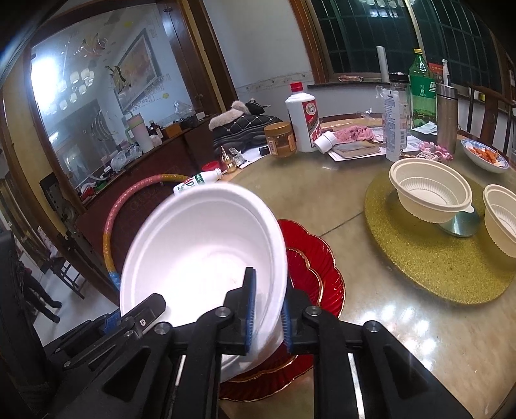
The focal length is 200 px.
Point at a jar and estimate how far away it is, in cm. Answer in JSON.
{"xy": [281, 139], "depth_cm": 45.7}
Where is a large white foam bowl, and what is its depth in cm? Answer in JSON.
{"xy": [200, 245], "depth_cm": 17.2}
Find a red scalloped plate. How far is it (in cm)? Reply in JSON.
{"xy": [313, 258], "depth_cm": 19.0}
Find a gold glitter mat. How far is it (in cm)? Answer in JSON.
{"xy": [419, 271], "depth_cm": 17.9}
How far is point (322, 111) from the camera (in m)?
1.444
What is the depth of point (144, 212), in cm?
100.7
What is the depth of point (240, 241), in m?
0.156
